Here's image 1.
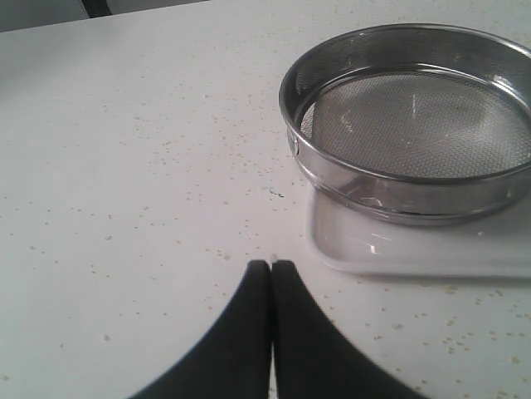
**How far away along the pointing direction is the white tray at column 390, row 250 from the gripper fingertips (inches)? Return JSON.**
{"answer_in": 5.5}

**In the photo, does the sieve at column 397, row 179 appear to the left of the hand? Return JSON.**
{"answer": false}

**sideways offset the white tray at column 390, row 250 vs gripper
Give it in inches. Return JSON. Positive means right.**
{"right_in": 3.2}

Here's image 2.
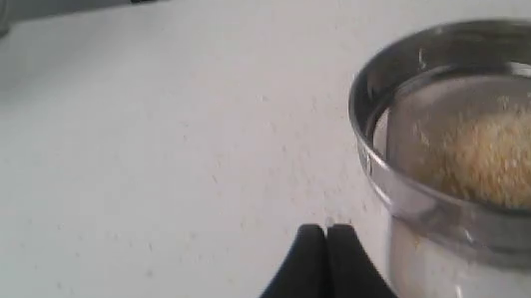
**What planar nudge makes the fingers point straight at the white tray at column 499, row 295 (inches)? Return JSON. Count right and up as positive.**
{"right_in": 3.9, "up_in": -4.4}

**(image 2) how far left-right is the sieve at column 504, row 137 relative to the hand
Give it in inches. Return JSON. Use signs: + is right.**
{"right_in": 4.9}

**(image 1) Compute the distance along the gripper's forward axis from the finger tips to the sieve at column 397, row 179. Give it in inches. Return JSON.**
{"answer_in": 5.1}

